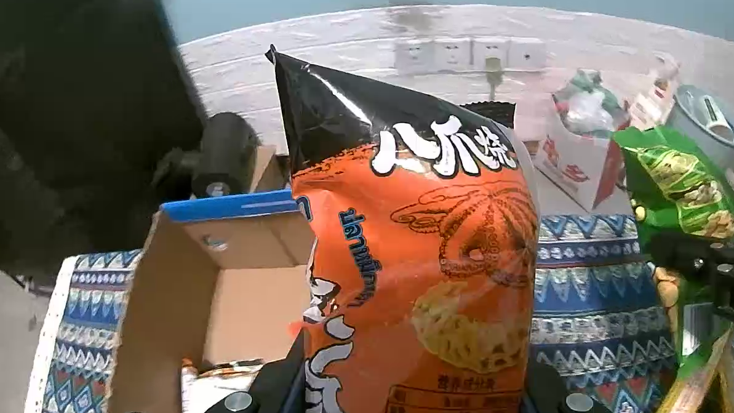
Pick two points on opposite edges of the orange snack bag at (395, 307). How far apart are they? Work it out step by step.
Physical span ~ 5.5 cm
Opposite edges: (305, 309), (533, 305)
Apparent span = sqrt((533 - 305)**2 + (309 - 305)**2) = 228 px
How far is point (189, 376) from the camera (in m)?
0.263
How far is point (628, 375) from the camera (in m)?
0.288
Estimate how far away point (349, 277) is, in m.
0.082
